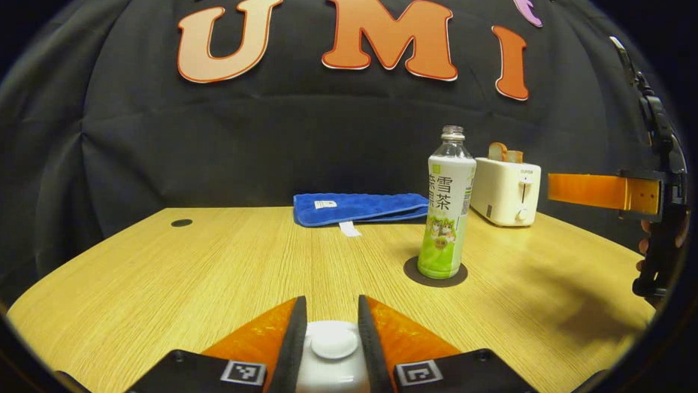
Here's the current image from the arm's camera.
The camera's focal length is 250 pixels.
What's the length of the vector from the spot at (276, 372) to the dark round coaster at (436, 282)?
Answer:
26.4 cm.
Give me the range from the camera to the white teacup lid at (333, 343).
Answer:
9.3 cm.
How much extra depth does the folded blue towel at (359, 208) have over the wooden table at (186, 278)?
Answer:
28.1 cm.
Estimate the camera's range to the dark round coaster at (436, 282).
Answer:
28.2 cm.
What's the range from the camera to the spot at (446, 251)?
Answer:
28.4 cm.
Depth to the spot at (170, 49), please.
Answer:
39.3 cm.
